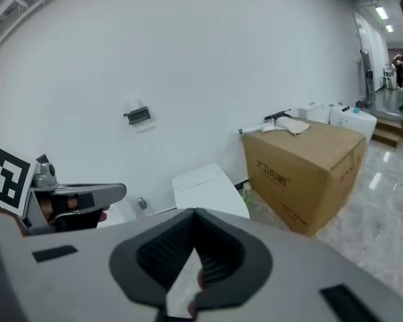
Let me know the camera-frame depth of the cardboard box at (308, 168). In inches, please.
24.0 inches.
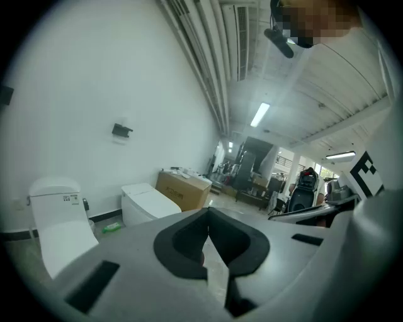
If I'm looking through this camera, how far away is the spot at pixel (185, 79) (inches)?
49.5 inches.
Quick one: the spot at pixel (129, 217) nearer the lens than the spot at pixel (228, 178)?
Yep.
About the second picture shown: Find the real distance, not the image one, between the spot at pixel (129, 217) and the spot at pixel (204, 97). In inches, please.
103.7 inches.
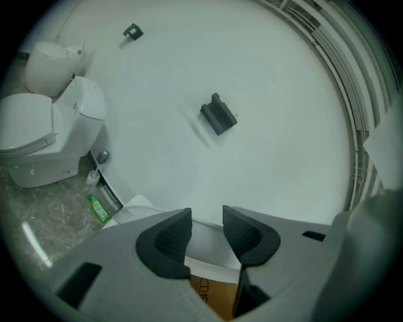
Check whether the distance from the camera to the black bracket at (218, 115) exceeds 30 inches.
Nope.
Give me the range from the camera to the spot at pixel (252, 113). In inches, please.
18.1 inches.
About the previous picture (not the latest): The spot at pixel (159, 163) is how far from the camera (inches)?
57.9 inches.
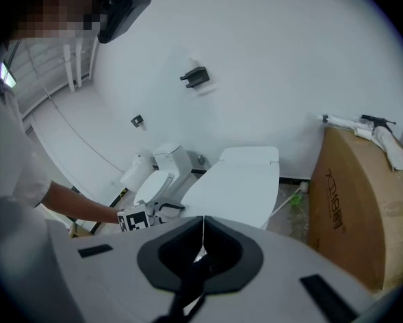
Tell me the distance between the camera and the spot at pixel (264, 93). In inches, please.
20.4 inches.
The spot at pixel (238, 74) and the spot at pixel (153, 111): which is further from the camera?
The spot at pixel (153, 111).
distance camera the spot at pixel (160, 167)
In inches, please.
46.7 inches.
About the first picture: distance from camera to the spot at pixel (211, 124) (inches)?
44.0 inches.
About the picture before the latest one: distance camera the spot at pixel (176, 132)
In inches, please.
19.4 inches.
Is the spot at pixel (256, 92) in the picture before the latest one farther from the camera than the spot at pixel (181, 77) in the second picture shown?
Nope.
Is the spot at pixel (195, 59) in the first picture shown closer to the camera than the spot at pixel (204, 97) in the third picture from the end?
Yep.
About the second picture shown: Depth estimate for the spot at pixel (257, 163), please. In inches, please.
160.5 inches.
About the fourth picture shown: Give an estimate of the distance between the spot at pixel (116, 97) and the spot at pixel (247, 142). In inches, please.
78.0 inches.
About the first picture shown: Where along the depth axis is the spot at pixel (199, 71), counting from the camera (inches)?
36.0 inches.
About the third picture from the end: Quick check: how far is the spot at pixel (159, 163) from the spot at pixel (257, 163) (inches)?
161.2 inches.
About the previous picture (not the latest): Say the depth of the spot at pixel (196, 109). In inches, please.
18.4 inches.
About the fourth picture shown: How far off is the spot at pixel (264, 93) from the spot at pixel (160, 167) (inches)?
47.0 inches.
